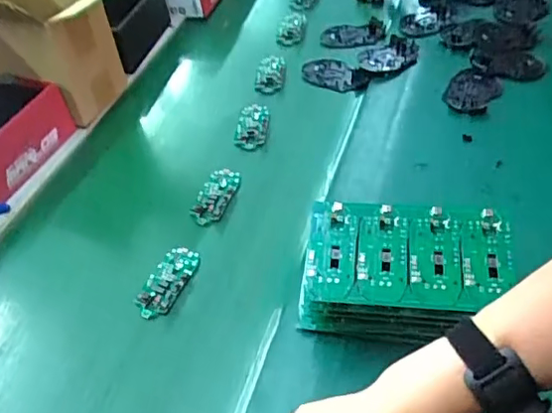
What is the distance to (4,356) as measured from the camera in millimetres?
606

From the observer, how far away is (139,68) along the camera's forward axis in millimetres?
944

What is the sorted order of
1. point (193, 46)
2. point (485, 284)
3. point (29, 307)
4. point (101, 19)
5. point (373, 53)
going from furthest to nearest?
point (193, 46)
point (373, 53)
point (101, 19)
point (29, 307)
point (485, 284)

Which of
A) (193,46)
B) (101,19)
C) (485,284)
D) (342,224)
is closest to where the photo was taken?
(485,284)

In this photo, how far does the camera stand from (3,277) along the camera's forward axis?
675 mm

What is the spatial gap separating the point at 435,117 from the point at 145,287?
464 millimetres

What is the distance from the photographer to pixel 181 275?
0.654m

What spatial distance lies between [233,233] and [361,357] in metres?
0.333

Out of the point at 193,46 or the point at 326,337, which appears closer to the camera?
the point at 326,337

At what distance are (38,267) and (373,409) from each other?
1.529 feet

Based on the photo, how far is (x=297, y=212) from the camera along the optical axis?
0.832m

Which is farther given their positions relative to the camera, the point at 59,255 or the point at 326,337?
the point at 59,255

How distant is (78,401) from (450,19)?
0.811 meters

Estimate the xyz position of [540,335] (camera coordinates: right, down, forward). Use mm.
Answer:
(159, 77, 341)

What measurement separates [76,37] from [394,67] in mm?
470

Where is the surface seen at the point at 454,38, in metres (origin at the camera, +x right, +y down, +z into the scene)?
(0.290, -0.274, 0.925)

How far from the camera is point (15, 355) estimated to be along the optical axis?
607 mm

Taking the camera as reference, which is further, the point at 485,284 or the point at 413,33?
the point at 413,33

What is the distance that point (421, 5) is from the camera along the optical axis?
3.263 ft

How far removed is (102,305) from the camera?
0.662 meters

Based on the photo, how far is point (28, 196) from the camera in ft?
2.458

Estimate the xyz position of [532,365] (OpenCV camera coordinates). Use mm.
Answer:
(156, 97, 346)

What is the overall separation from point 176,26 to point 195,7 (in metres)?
0.047
